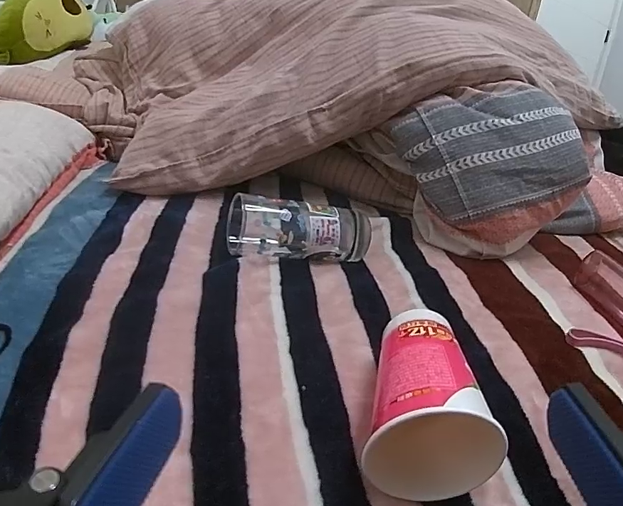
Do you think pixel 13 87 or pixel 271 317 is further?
pixel 13 87

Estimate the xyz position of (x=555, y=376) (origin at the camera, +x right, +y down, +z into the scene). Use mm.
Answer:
(207, 107, 322)

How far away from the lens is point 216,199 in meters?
0.543

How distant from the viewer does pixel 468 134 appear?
493mm

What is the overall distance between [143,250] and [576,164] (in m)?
0.518

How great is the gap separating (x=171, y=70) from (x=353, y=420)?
0.598 meters

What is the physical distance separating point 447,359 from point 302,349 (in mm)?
121

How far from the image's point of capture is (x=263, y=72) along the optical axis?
59.1 cm

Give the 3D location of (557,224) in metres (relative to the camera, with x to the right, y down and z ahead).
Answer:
(0.390, -0.047, 0.617)

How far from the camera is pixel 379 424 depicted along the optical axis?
219mm

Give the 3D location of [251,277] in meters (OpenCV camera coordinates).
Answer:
(-0.056, 0.023, 0.404)

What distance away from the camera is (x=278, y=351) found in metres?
0.325

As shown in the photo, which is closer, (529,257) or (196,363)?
(196,363)

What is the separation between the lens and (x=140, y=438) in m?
0.090

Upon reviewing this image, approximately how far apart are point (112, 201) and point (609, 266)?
0.618 m

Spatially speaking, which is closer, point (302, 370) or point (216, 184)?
point (302, 370)

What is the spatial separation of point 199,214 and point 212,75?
0.278m

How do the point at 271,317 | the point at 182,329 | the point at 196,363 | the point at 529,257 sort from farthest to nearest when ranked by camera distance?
the point at 529,257, the point at 271,317, the point at 182,329, the point at 196,363

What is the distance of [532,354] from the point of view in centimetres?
34.7

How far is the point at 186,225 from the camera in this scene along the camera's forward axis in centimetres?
46.9

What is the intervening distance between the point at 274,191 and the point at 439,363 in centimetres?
41.7

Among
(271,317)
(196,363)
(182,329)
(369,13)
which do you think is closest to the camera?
(196,363)

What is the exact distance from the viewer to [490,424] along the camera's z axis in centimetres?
20.1
